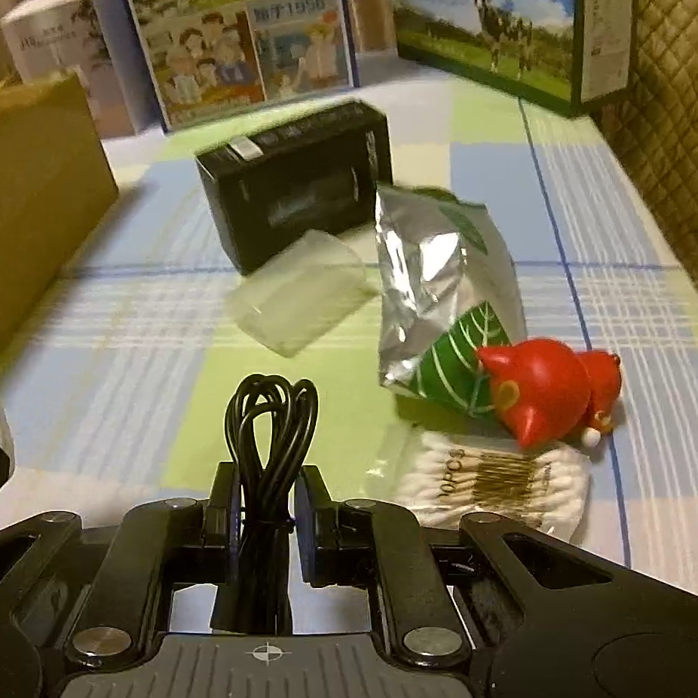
> If you rescaled a life-size picture of the red toy at (550, 392) to the real size of the black box at (295, 177), would it get smaller?
no
> Moving the red toy at (550, 392) the least distance sideways to touch a side border, which border, right or left, would it touch?
right
> In a smallest-to-largest lineup, would putting the red toy at (550, 392) after the black box at (295, 177) be a mistake?
yes
